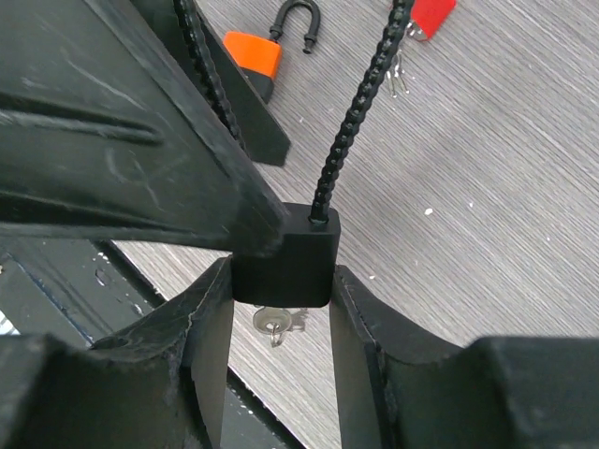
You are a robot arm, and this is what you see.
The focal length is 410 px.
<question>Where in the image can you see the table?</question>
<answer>[547, 187]</answer>
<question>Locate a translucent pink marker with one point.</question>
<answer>No translucent pink marker in view, so I can't say.</answer>
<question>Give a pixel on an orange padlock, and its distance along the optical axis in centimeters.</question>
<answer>[253, 55], 28.6 centimeters</answer>
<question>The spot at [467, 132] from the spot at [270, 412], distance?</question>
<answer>25.6 centimeters</answer>
